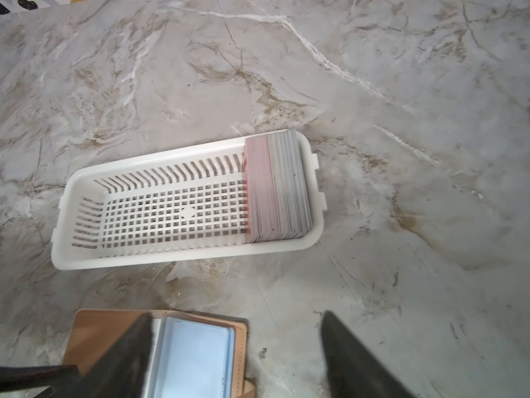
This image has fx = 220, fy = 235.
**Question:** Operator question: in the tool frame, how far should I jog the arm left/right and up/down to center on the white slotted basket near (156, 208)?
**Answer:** 98 mm to the left; 42 mm down

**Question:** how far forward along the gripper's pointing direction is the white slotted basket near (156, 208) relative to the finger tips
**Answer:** 171 mm

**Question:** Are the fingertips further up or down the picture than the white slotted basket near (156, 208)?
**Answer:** down

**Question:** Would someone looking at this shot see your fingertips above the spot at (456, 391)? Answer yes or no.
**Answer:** yes

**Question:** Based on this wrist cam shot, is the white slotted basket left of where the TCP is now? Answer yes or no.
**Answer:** yes

